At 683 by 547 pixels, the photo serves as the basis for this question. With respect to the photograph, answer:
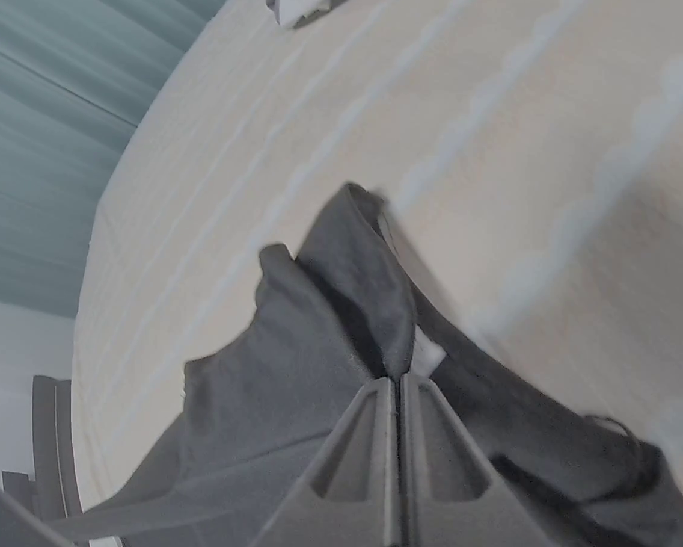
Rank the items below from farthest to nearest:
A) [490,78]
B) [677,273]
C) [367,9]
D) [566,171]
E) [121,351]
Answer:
[121,351] → [367,9] → [490,78] → [566,171] → [677,273]

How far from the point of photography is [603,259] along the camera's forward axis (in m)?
0.089

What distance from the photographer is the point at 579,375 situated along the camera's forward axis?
0.294ft

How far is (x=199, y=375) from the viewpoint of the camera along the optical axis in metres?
0.223

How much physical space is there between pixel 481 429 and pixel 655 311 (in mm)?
74

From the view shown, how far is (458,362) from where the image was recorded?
4.52 inches

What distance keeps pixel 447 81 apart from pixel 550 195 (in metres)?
0.094

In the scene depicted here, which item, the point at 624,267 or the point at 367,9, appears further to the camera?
the point at 367,9

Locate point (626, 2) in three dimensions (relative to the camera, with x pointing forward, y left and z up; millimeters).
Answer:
(79, -144, 135)

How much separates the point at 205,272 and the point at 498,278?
0.249m

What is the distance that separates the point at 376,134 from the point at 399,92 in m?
0.032

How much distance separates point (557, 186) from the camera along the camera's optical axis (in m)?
0.104

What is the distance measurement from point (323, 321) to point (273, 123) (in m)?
0.206

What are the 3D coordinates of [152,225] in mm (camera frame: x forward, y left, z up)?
(463, 303, 66)

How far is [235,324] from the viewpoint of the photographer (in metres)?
0.228

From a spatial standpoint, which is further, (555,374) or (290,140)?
(290,140)

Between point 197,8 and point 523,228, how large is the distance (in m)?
1.600

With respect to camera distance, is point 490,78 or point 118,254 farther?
point 118,254

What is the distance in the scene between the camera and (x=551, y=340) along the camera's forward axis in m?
0.099

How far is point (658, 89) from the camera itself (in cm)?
7.4

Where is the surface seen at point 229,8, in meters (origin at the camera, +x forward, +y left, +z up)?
(0.731, 0.380, 0.782)

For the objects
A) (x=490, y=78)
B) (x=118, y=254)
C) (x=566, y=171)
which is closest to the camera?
(x=566, y=171)

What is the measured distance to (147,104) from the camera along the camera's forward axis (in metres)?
1.253
